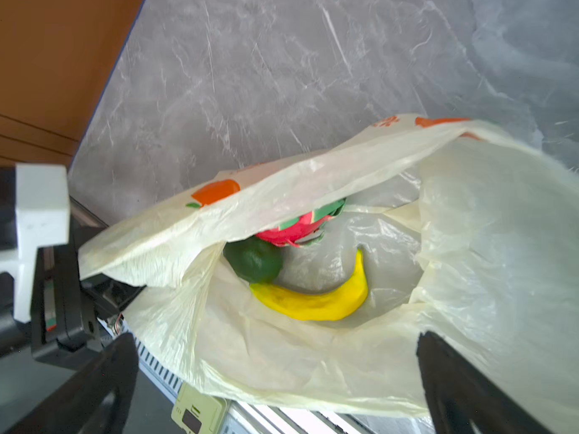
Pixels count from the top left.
<question>Is the green fruit at (254,258) within 63 centimeters of the gripper fingertips along a straight line?
(a) No
(b) Yes</question>
<answer>b</answer>
<question>Is the gripper to the left or right of the banana in the image?
(a) right
(b) left</question>
<answer>b</answer>
<question>Is a 46 centimeters forward movement of the gripper going to overshoot the banana with the fingertips?
(a) Yes
(b) No</question>
<answer>a</answer>
